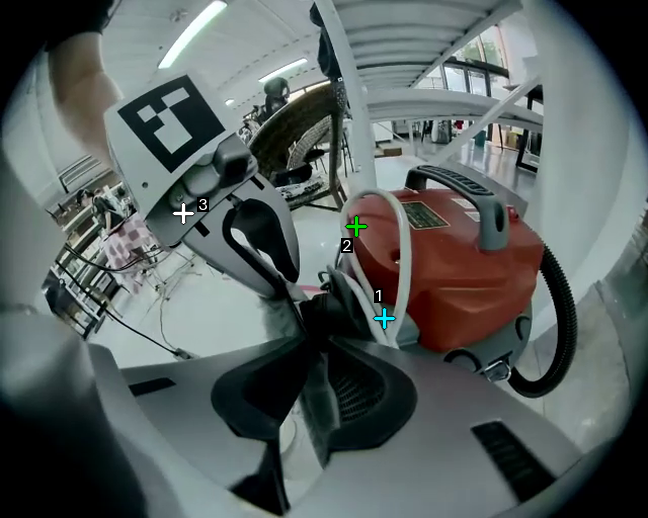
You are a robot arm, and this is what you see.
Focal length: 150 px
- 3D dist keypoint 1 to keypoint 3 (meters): 0.17
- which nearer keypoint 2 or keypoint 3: keypoint 3
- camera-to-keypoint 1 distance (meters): 0.10
